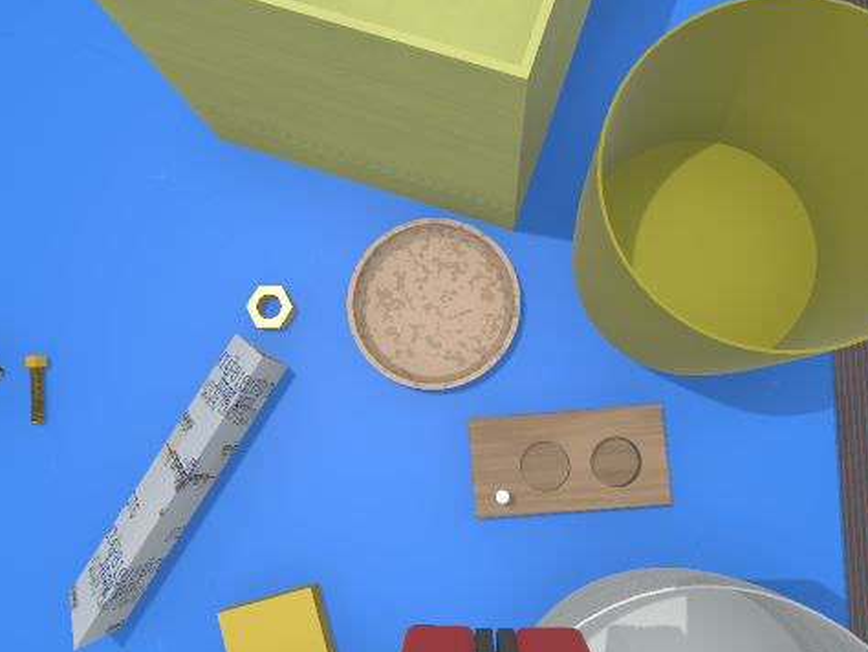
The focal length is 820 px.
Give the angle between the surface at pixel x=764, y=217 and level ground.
0 deg

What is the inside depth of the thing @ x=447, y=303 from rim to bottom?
10 mm

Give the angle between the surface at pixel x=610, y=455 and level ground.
0 deg

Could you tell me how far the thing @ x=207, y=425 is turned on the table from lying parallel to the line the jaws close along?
59 deg

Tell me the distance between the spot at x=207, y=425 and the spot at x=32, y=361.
105 mm

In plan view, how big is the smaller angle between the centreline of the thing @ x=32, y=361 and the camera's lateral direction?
86 deg

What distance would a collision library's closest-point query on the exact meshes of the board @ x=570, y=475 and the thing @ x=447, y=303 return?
16 mm

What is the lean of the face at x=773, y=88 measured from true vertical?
1 deg

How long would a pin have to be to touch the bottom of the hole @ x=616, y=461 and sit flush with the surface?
11 mm

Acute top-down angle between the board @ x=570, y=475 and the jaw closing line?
6 deg

